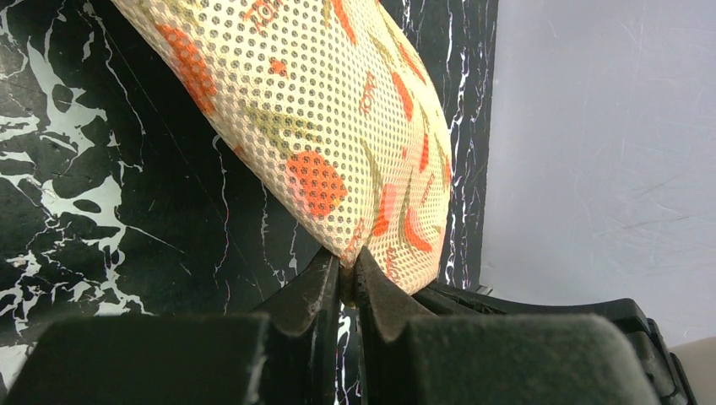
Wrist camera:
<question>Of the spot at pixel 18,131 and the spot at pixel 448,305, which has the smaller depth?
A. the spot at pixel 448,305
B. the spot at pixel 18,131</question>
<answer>B. the spot at pixel 18,131</answer>
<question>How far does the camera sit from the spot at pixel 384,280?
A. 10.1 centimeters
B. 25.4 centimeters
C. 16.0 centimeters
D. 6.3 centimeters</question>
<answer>A. 10.1 centimeters</answer>
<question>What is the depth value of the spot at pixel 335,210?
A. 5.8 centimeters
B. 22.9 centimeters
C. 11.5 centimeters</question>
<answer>C. 11.5 centimeters</answer>
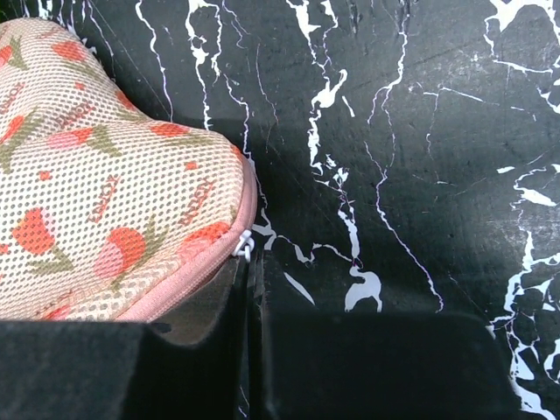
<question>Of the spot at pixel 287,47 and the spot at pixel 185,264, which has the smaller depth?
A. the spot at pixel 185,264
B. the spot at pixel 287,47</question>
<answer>A. the spot at pixel 185,264</answer>
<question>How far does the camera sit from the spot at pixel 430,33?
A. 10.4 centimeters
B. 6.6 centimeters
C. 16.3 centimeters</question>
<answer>C. 16.3 centimeters</answer>
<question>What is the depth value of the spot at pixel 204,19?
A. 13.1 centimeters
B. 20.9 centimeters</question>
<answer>B. 20.9 centimeters</answer>
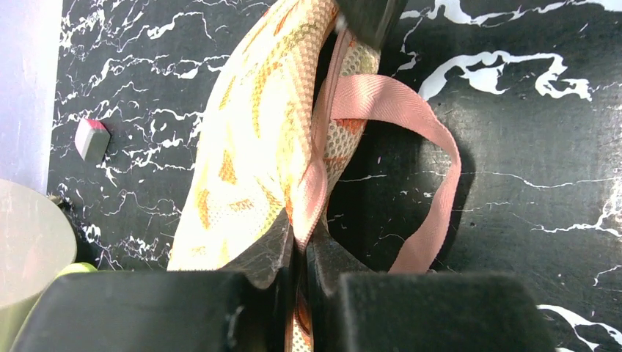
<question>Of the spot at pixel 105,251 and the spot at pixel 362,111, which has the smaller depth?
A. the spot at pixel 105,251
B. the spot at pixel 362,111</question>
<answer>B. the spot at pixel 362,111</answer>
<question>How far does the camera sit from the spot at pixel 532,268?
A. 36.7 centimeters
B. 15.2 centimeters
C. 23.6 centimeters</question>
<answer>B. 15.2 centimeters</answer>
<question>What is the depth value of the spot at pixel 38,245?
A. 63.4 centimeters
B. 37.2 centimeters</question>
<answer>B. 37.2 centimeters</answer>
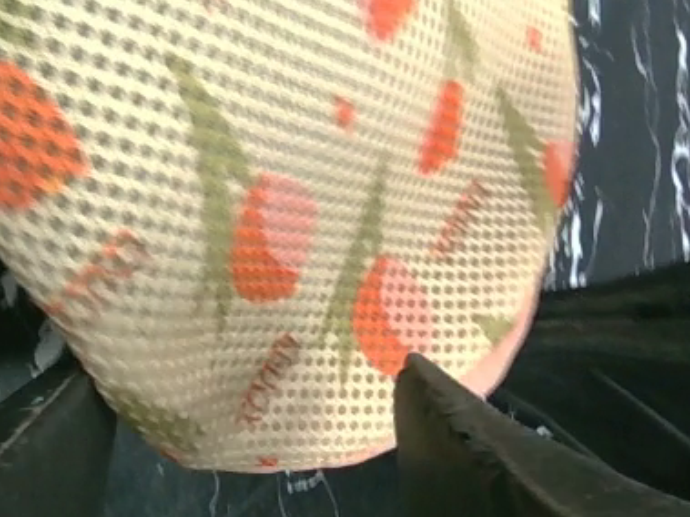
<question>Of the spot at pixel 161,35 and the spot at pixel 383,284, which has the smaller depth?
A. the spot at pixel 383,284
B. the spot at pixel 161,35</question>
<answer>B. the spot at pixel 161,35</answer>
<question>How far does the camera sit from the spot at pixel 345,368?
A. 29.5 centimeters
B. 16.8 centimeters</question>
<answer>B. 16.8 centimeters</answer>
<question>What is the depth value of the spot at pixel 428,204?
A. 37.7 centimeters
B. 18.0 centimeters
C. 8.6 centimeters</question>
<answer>B. 18.0 centimeters</answer>
